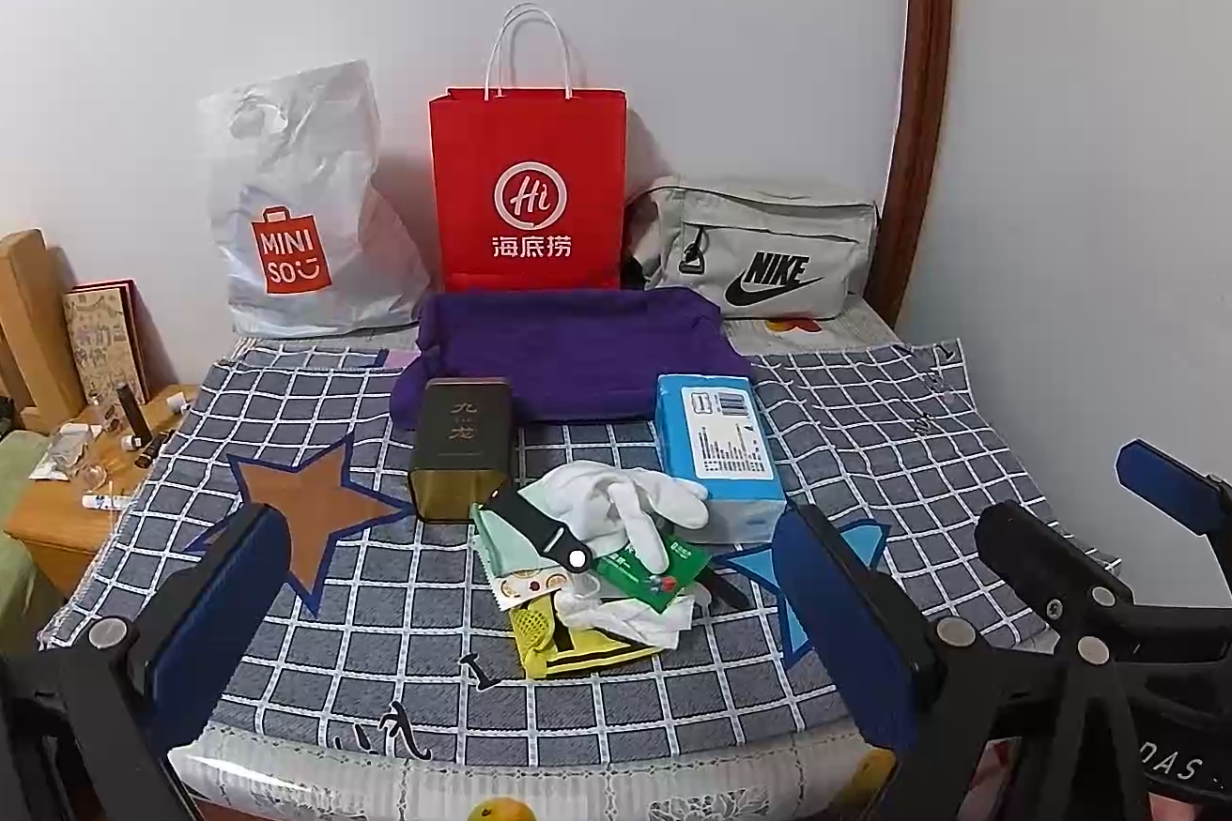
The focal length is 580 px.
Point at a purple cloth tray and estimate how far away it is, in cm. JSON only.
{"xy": [580, 355], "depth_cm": 65.2}
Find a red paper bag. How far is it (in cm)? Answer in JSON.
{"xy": [529, 168], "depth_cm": 64.9}
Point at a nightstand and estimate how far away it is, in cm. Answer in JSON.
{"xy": [59, 533], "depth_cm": 57.5}
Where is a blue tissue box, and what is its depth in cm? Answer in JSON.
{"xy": [711, 435], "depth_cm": 45.5}
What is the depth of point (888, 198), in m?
0.805
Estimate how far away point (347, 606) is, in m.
0.373
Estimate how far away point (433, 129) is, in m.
0.625
